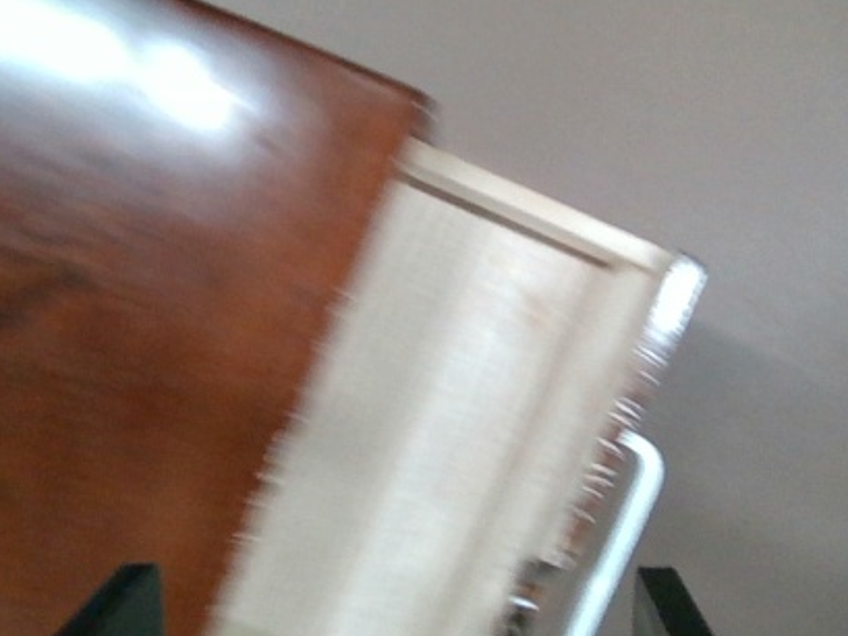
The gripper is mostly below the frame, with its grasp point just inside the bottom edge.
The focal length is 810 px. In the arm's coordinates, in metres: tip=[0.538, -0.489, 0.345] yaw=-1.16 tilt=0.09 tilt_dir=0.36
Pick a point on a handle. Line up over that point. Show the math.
Handle: at (641, 492)
Going straight down, the gripper lands at: (426, 431)
Gap right in the picture ≈ 0.100 m
Gap up in the picture ≈ -0.027 m
Picture right, in the arm's axes = (cos(yaw), sin(yaw)) = (cos(-1.16), sin(-1.16)) = (0.399, -0.917)
Picture up, in the arm's axes = (-sin(yaw), cos(yaw)) = (0.917, 0.399)
Move = gap right × picture right + gap up × picture up = 0.100 × (0.399, -0.917) + (-0.027) × (0.917, 0.399) = (0.015, -0.102) m
Target = tip + move = (0.538, -0.489) + (0.015, -0.102) = (0.553, -0.591) m
Distance to move = √(0.015² + (-0.102)²) = 0.103 m
Already lined up (within 0.02 m)? 0.103 ≥ 0.02, so no
